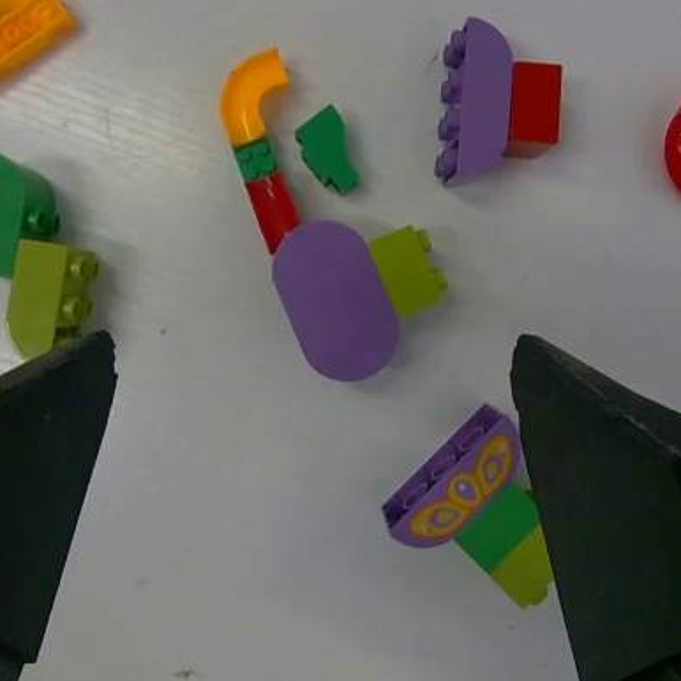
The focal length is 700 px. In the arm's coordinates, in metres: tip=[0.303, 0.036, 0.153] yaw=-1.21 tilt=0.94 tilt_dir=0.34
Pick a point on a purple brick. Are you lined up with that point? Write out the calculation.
Purple brick: at (459, 482)
Spot straight below the gripper: (317, 330)
Gap right in the picture ~ 0.054 m
Gap up in the picture ~ -0.058 m
Picture right, in the arm's axes = (cos(yaw), sin(yaw)) = (cos(-1.21), sin(-1.21)) = (0.353, -0.936)
Picture up, in the arm's axes = (-sin(yaw), cos(yaw)) = (0.936, 0.353)
Move = gap right * picture right + gap up * picture up = 0.054 * (0.353, -0.936) + (-0.058) * (0.936, 0.353) = (-0.035, -0.071) m
Target = tip + move = (0.303, 0.036) + (-0.035, -0.071) = (0.268, -0.035) m
Distance to move = sqrt((-0.035)**2 + (-0.071)**2) = 0.079 m
Lined up (within 0.02 m)? 0.079 >= 0.02, so no
